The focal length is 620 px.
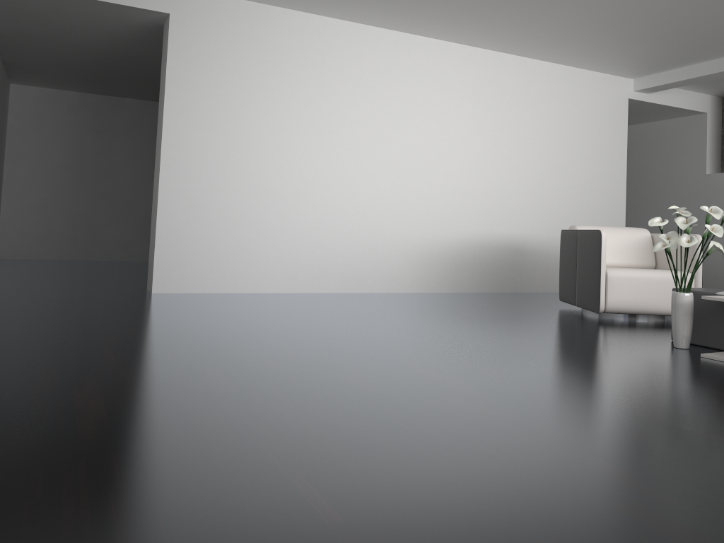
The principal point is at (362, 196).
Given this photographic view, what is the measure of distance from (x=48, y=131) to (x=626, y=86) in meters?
7.33

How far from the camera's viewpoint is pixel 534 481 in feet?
4.85

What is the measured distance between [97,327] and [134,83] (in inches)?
200

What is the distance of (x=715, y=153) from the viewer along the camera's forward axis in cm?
795

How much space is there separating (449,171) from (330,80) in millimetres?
1502

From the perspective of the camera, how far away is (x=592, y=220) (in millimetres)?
7006

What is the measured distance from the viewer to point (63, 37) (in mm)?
5867

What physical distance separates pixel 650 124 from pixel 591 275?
490cm

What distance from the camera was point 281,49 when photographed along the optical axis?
5.47 meters

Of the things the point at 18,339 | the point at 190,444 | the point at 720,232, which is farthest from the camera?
the point at 720,232

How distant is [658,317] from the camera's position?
466cm

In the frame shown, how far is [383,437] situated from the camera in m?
1.74

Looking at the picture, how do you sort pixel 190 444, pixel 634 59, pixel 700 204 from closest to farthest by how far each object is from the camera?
pixel 190 444 < pixel 634 59 < pixel 700 204

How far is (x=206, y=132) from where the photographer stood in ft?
17.0

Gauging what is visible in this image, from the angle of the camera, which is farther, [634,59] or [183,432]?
[634,59]

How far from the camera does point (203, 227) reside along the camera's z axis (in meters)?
5.14

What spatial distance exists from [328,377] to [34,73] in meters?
6.66

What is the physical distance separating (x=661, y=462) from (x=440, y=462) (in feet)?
1.96

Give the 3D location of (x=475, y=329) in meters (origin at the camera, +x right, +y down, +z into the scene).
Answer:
(0.69, 0.81, 3.81)

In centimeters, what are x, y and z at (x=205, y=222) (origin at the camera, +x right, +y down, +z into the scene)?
(-129, 21, 514)

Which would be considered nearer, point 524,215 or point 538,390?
point 538,390

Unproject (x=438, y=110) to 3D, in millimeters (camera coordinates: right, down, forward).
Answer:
(751, -852, 6154)
